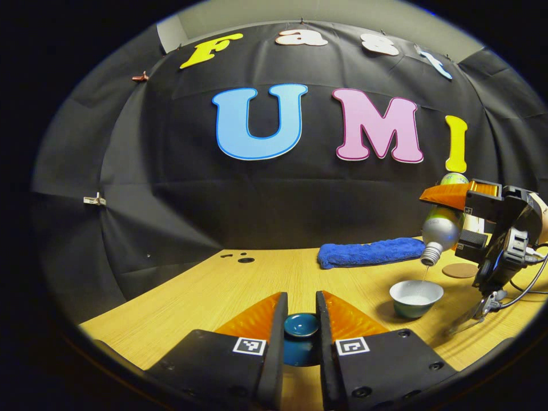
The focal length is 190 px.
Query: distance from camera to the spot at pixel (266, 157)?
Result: approximately 57.3 centimeters
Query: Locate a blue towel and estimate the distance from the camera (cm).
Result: (371, 252), 46.6 centimeters
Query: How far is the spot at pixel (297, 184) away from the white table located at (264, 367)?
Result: white table not visible
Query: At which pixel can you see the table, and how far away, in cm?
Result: (234, 285), 37.7 centimeters
